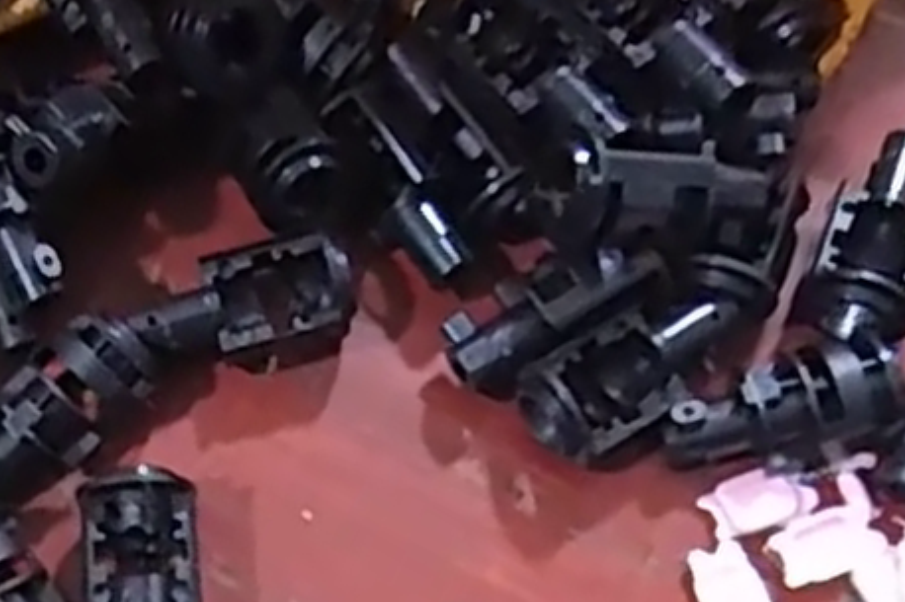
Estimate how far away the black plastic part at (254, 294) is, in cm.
31.9
